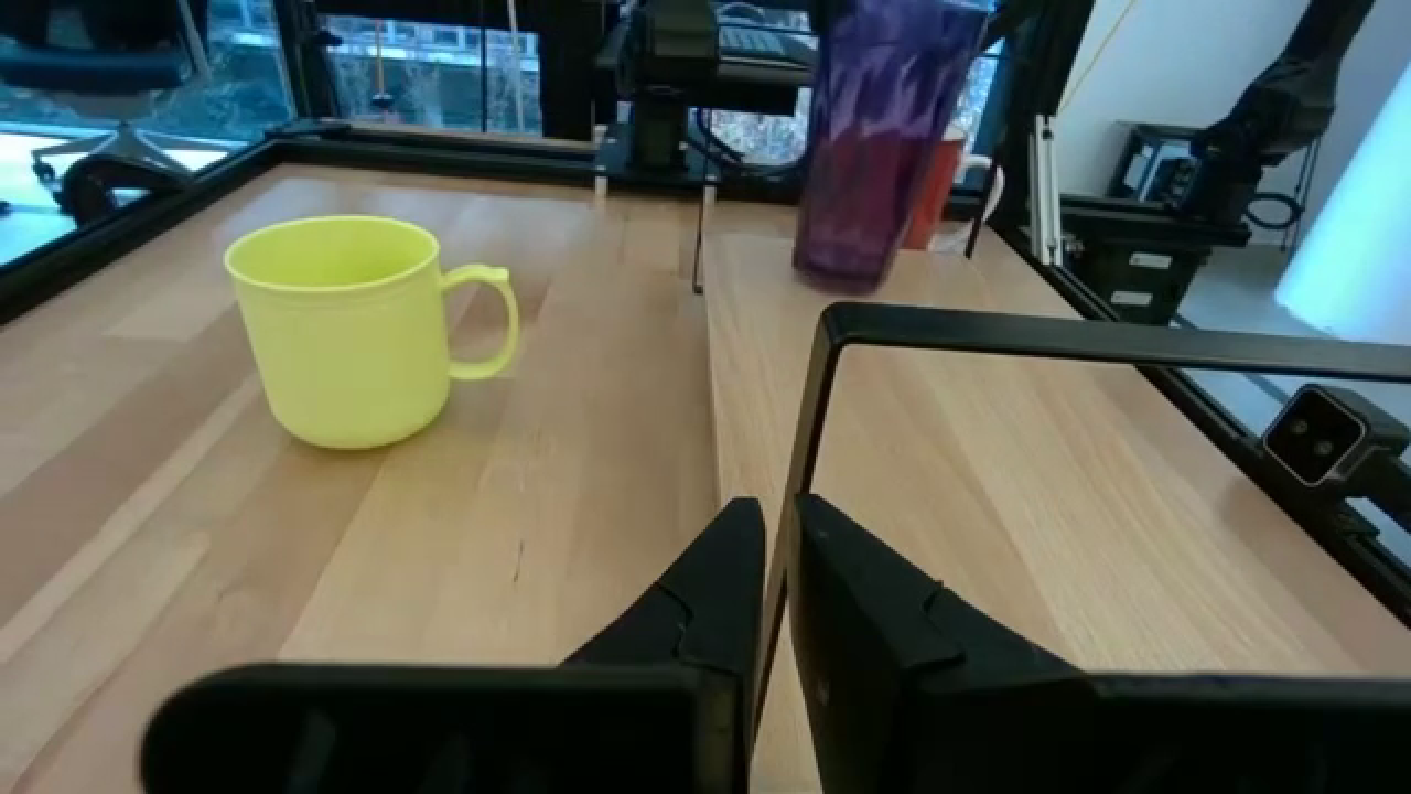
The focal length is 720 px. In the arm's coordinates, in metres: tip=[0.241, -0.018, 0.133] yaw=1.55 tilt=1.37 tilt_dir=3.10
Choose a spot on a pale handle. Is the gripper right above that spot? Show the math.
Pale handle: pixel (468, 371)
Going straight down, the gripper lands: below the image
Offset right in the image ≈ -0.132 m
Offset up in the image ≈ 0.257 m
Image right, in the arm's axes = (cos(yaw), sin(yaw)) = (cos(1.55), sin(1.55)) = (0.021, 1.000)
Image up, in the arm's axes = (-sin(yaw), cos(yaw)) = (-1.000, 0.021)
Move = offset right × image right + offset up × image up = -0.132 × (0.021, 1.000) + 0.257 × (-1.000, 0.021) = (-0.260, -0.127) m
Goal = tip + move = (0.241, -0.018) + (-0.260, -0.127) = (-0.019, -0.145) m
Distance to move = √((-0.260)² + (-0.127)²) = 0.289 m
Lined up (within 0.02 m)? 0.289 ≥ 0.02, so no
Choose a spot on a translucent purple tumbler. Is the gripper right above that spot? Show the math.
Translucent purple tumbler: pixel (898, 45)
Going straight down, the gripper lands: below the image
Offset right in the image ≈ 0.087 m
Offset up in the image ≈ 0.355 m
Image right, in the arm's axes = (cos(yaw), sin(yaw)) = (cos(1.55), sin(1.55)) = (0.021, 1.000)
Image up, in the arm's axes = (-sin(yaw), cos(yaw)) = (-1.000, 0.021)
Move = offset right × image right + offset up × image up = 0.087 × (0.021, 1.000) + 0.355 × (-1.000, 0.021) = (-0.353, 0.094) m
Goal = tip + move = (0.241, -0.018) + (-0.353, 0.094) = (-0.112, 0.076) m
Distance to move = √((-0.353)² + 0.094²) = 0.365 m
Lined up (within 0.02 m)? 0.365 ≥ 0.02, so no
